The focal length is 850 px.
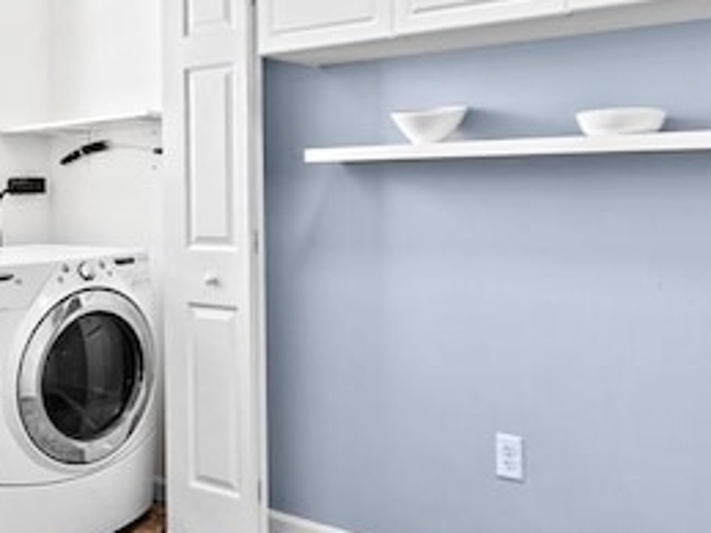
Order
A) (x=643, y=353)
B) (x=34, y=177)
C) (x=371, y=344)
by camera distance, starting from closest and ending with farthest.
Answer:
(x=643, y=353) < (x=371, y=344) < (x=34, y=177)

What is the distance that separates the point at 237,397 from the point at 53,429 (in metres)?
0.60

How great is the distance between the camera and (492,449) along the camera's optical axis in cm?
259

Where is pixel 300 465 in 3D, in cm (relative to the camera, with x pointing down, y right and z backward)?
(68, -20, -299)

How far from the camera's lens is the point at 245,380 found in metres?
2.84

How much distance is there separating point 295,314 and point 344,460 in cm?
51

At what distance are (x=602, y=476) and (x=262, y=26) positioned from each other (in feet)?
5.41

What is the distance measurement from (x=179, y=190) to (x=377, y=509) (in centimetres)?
125

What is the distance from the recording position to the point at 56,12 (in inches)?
143

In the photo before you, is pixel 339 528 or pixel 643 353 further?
pixel 339 528

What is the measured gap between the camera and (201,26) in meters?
2.79

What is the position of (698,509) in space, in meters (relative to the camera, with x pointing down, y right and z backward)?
(0.61, 0.87, -2.28)

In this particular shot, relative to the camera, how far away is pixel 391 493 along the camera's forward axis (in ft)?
9.18

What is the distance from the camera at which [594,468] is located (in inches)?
95.3

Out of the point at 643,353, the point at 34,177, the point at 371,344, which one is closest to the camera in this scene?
the point at 643,353

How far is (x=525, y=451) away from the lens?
8.29 ft

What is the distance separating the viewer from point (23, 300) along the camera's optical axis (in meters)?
2.60

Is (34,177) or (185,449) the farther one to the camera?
(34,177)

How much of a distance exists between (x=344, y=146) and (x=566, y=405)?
1050 millimetres

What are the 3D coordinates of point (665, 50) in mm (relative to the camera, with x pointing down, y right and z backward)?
(-564, 799, -2194)

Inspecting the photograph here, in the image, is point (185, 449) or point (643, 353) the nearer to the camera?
point (643, 353)

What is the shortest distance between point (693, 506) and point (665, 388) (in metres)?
0.30

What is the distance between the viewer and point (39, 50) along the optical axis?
3625 millimetres
